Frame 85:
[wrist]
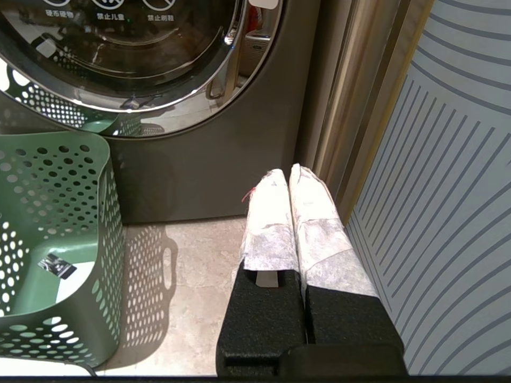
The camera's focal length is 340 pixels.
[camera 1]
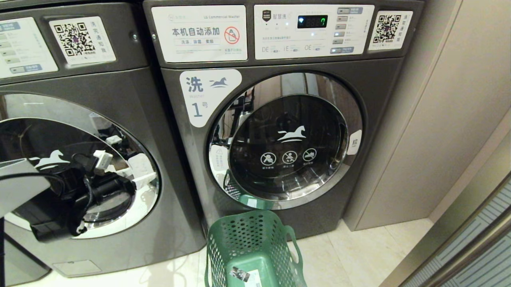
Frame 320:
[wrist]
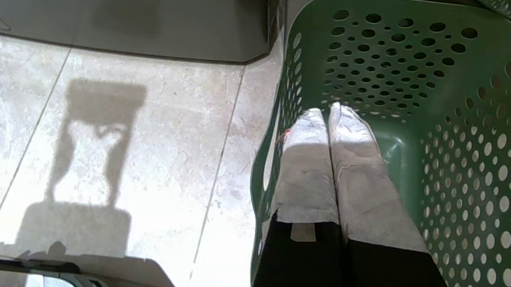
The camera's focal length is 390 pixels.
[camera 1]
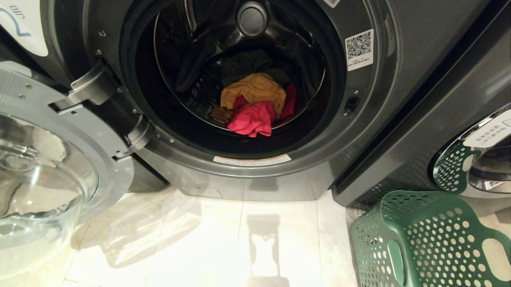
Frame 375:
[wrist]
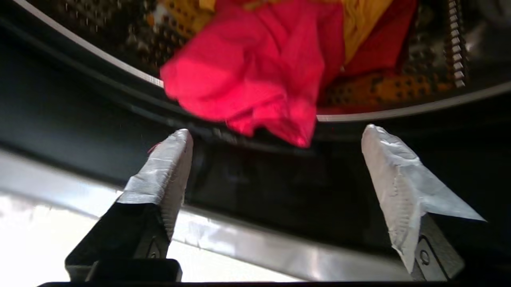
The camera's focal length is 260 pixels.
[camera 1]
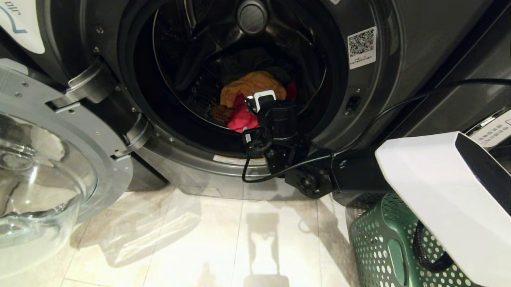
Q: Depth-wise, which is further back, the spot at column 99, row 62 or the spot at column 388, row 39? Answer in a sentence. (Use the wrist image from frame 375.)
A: As for the spot at column 99, row 62 and the spot at column 388, row 39, the farther away is the spot at column 388, row 39.
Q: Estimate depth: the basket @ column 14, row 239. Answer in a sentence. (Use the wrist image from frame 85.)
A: The estimated depth of the basket @ column 14, row 239 from the camera is 74.9 centimeters.
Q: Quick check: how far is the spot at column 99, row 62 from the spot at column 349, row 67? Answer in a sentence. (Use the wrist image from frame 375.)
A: The vector from the spot at column 99, row 62 to the spot at column 349, row 67 has a length of 25.6 centimeters.
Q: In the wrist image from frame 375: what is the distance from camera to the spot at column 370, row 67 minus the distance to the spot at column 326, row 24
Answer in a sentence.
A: Relative to the camera, the spot at column 370, row 67 is deeper than the spot at column 326, row 24 by 10.5 centimeters.
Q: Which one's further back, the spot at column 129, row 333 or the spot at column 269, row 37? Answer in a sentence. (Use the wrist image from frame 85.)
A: Between the spot at column 269, row 37 and the spot at column 129, row 333, the one that lies farther from the camera is the spot at column 129, row 333.
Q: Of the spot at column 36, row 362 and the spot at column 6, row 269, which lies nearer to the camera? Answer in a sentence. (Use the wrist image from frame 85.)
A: Measured from the camera, the closer of the spot at column 36, row 362 and the spot at column 6, row 269 is the spot at column 36, row 362.
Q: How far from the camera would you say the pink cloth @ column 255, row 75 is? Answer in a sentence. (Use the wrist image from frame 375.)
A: The pink cloth @ column 255, row 75 sits 18.4 centimeters from the camera.
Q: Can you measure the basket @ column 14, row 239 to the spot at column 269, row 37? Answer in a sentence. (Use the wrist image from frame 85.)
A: The estimated distance from the spot at column 269, row 37 to the basket @ column 14, row 239 is 68.0 centimeters.
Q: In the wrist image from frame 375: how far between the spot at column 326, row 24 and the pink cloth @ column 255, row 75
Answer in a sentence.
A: The pink cloth @ column 255, row 75 lies at a distance from the spot at column 326, row 24 of about 6.6 centimeters.
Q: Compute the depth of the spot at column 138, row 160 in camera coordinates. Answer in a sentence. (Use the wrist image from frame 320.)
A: From where the picture was taken, the spot at column 138, row 160 is about 69.6 centimeters away.
